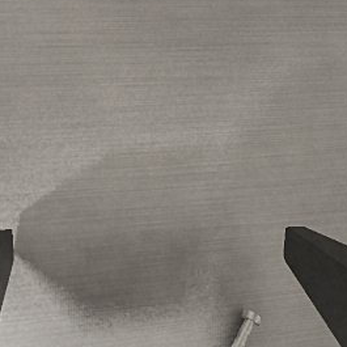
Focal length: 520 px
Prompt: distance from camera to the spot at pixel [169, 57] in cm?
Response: 17.1 cm

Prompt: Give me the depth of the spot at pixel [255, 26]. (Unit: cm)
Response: 18.3 cm

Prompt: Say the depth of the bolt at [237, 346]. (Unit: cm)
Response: 15.4 cm

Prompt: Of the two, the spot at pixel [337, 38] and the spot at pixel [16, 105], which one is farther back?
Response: the spot at pixel [337, 38]

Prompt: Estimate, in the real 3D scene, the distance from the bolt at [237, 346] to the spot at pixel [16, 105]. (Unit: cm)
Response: 9.5 cm

